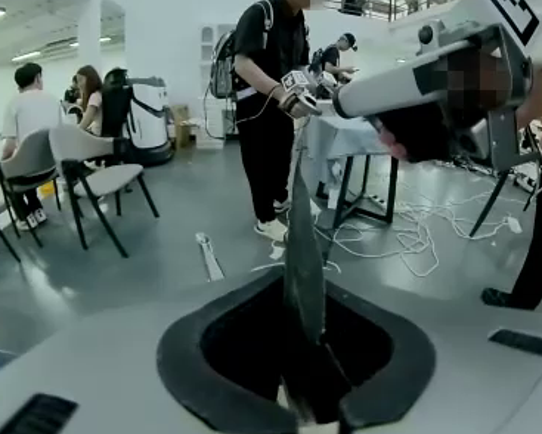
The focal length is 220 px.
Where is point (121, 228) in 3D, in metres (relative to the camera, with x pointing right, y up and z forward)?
(-1.164, -0.133, 1.629)

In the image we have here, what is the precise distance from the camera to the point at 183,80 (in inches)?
123.94

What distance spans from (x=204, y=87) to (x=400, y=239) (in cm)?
359.1

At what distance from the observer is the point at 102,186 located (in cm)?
118.0

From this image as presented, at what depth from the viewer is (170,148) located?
2.915 meters

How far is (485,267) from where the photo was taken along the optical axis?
119.2 centimetres

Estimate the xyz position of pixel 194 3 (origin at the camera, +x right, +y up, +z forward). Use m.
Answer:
(-1.345, 3.327, 2.466)

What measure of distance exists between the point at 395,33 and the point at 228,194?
6051 millimetres

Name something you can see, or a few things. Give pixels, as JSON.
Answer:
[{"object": "thin flat tea bag", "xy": [300, 244]}]

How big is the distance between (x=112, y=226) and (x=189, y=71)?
2.867 meters

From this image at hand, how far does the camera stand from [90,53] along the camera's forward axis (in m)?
2.063

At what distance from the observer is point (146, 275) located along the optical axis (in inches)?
50.43

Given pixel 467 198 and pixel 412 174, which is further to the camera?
pixel 412 174

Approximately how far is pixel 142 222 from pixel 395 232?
198.0cm

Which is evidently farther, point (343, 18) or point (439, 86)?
point (343, 18)

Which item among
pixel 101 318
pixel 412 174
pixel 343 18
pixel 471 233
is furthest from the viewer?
pixel 343 18

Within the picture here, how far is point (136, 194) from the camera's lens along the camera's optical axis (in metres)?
2.088

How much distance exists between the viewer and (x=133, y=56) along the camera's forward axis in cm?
279.3
